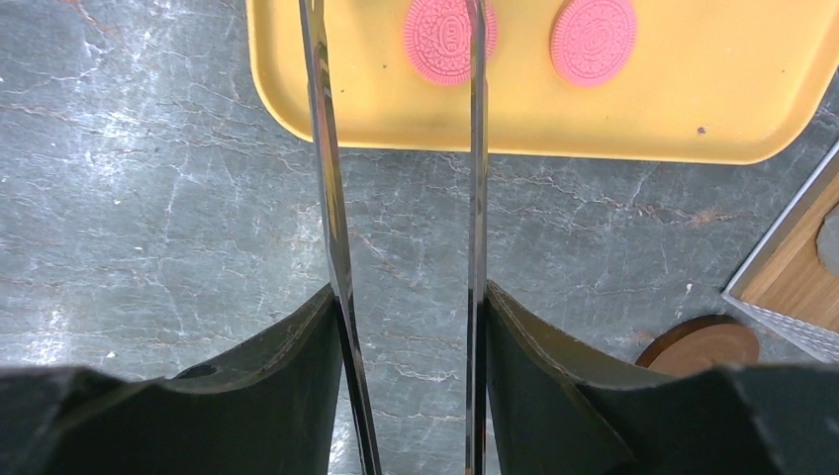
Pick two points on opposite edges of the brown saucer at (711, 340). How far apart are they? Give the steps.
True size ≈ 9.2 cm
Opposite edges: (640, 356), (754, 335)
Size in pixels = sqrt((754 - 640)^2 + (356 - 335)^2) = 116 px
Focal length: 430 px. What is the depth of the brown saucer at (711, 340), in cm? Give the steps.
Distance from the camera = focal length * true size / size in pixels = 430 * 9.2 / 116 = 34.1 cm
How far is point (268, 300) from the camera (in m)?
0.246
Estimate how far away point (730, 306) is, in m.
0.326
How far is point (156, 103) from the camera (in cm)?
19.1
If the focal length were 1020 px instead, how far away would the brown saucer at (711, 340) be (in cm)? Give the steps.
Distance from the camera = focal length * true size / size in pixels = 1020 * 9.2 / 116 = 80.9 cm
